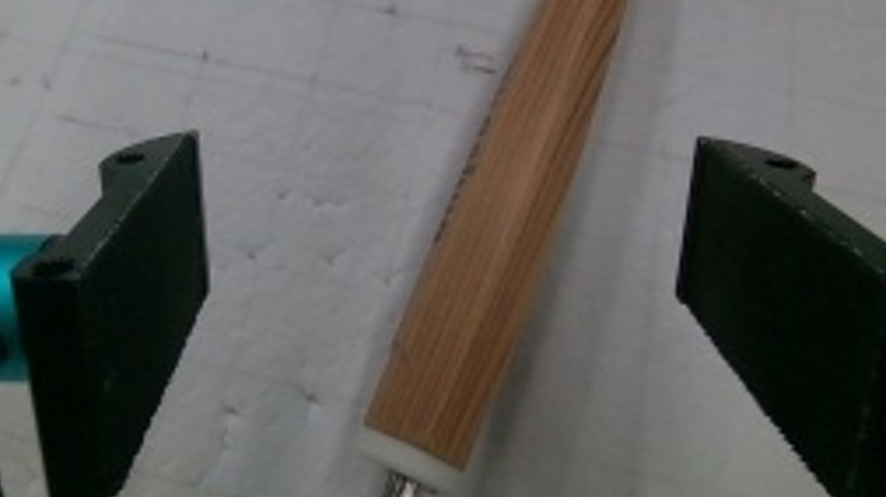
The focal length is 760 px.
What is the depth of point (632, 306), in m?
0.137
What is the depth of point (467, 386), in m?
0.111
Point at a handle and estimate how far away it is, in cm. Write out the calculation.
Pixel: (523, 169)
Endpoints: (472, 155), (566, 191)
Span in the image = √((566 − 472)² + (191 − 155)²) = 101 px
Real span ≈ 1.7 cm
Depth = focal length × real span ÷ span in the image = 760 × 1.7 ÷ 101 = 12.8 cm
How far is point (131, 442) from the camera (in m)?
0.078
